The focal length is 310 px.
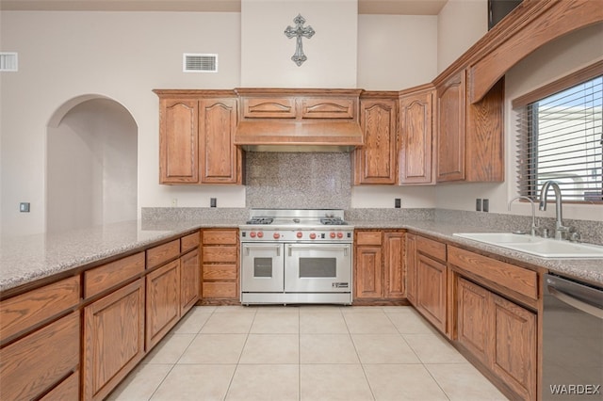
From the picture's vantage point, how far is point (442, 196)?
12.2ft

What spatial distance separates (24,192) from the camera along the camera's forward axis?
374 centimetres

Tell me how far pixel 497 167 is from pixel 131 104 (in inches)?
160

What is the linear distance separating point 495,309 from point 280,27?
3514 millimetres

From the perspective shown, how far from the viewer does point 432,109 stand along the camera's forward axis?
323 cm

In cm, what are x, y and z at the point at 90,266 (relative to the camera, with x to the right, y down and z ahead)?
(-107, 34, 156)

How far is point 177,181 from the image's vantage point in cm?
347

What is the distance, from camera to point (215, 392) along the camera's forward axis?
1.88 meters

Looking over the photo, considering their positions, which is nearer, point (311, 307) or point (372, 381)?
point (372, 381)

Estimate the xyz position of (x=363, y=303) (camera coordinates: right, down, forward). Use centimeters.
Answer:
(66, 111, 331)

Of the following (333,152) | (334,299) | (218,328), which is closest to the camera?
(218,328)

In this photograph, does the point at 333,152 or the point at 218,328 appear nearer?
the point at 218,328

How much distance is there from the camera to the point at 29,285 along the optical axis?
121cm

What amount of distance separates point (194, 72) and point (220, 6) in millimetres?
833

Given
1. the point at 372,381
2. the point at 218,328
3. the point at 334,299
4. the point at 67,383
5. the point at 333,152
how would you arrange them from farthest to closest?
the point at 333,152 → the point at 334,299 → the point at 218,328 → the point at 372,381 → the point at 67,383

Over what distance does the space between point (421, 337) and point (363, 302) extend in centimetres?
79

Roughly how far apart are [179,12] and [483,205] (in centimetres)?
410

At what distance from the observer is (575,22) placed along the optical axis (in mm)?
1603

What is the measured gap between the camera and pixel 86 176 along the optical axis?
4.67 m

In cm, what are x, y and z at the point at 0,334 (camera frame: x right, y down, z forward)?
(-105, 47, 108)

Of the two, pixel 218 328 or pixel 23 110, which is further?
pixel 23 110

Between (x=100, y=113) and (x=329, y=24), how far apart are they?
3.87 m

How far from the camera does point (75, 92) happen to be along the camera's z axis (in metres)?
3.79
